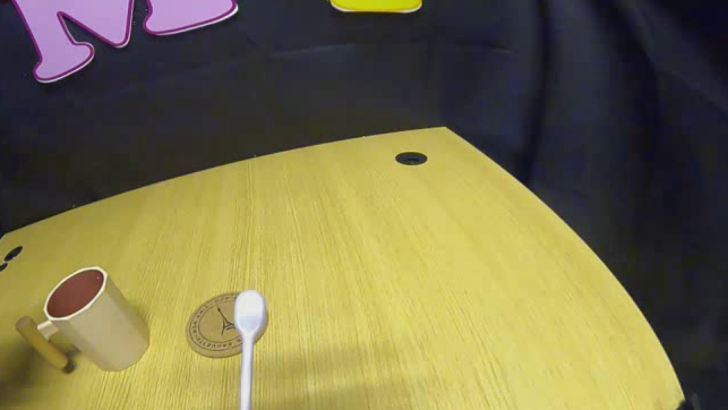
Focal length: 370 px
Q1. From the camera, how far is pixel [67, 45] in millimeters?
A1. 406 millimetres

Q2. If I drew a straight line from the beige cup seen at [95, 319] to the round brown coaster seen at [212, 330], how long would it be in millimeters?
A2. 129 millimetres

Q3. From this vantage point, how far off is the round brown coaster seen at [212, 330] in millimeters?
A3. 341 millimetres

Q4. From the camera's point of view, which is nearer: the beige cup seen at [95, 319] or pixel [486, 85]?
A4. the beige cup seen at [95, 319]

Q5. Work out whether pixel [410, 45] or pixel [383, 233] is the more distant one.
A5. pixel [410, 45]

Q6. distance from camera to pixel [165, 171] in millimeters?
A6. 647 millimetres

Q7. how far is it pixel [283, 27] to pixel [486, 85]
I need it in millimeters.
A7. 401 millimetres

